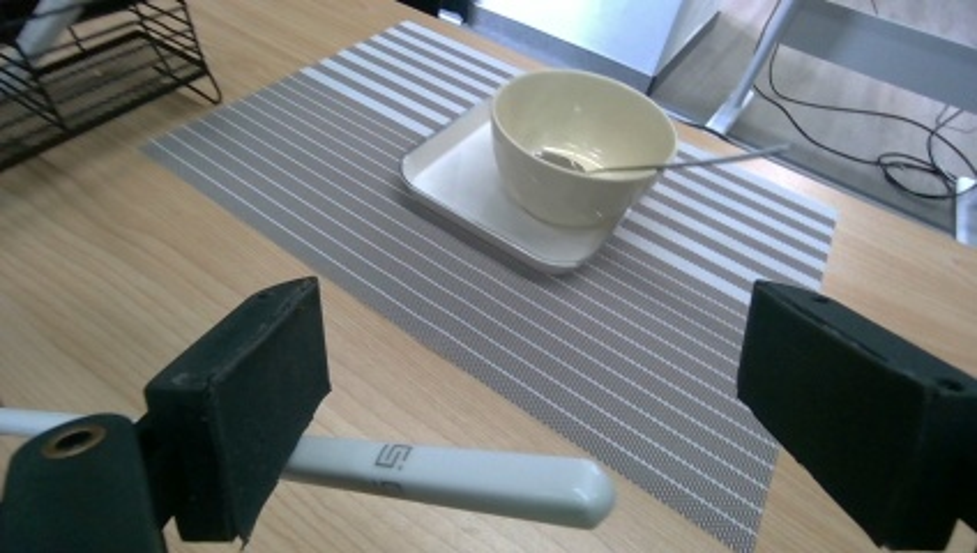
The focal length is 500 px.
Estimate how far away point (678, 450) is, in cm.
25.8
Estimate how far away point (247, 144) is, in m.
0.369
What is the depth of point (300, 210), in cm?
33.2
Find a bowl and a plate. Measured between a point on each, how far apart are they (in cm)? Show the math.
Bowl: at (567, 111), depth: about 36.7 cm
Plate: at (450, 171), depth: about 37.2 cm
Gap in the image plane: about 9.7 cm
Depth gap = 37.2 - 36.7 = 0.5 cm
Straight-line distance = sqrt(gap in the image plane^2 + depth gap^2) = sqrt(9.7^2 + 0.5^2) = 9.7 cm
